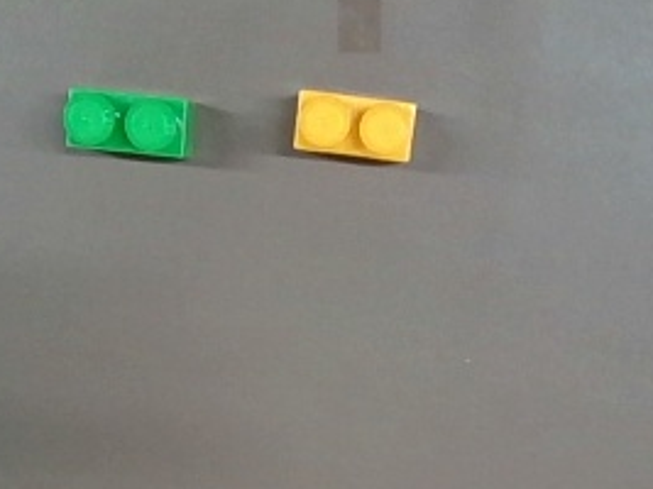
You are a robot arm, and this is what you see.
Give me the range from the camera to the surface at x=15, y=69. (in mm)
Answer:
543 millimeters.
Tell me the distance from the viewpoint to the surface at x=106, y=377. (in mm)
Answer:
558 millimeters.
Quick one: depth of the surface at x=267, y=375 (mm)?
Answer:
558 millimeters.
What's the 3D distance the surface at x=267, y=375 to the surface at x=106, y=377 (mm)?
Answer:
96 millimeters.
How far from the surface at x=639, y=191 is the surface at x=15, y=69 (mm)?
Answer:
360 millimeters.
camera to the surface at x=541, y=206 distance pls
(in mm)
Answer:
549 millimeters.
